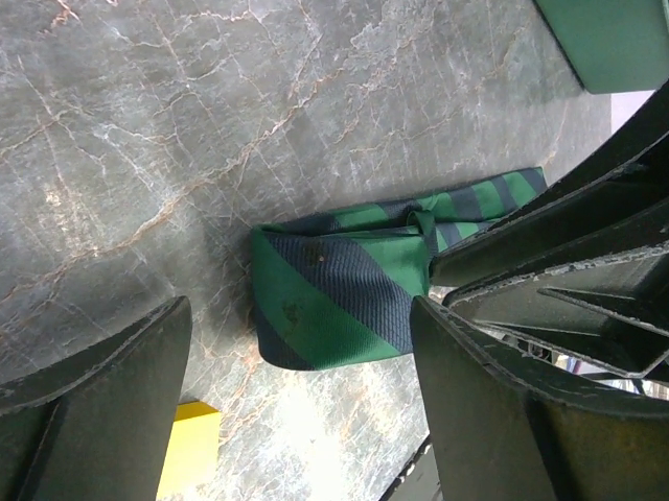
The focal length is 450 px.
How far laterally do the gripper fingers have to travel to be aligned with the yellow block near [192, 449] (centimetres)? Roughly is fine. Left: 4 cm
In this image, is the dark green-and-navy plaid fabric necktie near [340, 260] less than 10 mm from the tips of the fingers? No
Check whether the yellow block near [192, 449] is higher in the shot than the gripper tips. No
